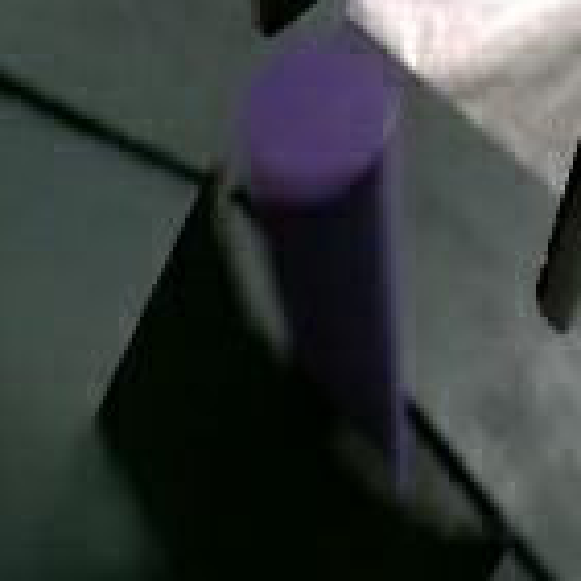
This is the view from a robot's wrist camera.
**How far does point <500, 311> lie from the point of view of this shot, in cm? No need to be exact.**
43 centimetres

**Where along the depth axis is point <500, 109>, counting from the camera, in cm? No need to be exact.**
61 centimetres

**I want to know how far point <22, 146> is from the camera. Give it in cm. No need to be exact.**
34 centimetres

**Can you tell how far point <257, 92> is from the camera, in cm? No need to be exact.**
13 centimetres

